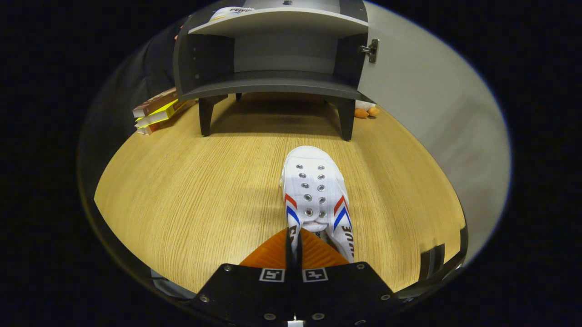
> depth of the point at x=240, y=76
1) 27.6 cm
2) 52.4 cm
1
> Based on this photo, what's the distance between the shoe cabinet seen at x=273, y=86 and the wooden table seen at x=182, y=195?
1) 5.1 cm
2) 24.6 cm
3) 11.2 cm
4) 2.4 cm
2
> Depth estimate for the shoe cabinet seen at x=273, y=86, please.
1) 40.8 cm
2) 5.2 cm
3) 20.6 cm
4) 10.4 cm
3
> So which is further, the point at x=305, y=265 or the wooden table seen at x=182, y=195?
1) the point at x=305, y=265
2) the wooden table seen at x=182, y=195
2
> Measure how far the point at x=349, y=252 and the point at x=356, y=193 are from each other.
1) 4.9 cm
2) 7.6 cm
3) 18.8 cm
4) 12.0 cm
4
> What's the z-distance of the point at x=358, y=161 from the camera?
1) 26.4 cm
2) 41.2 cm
1
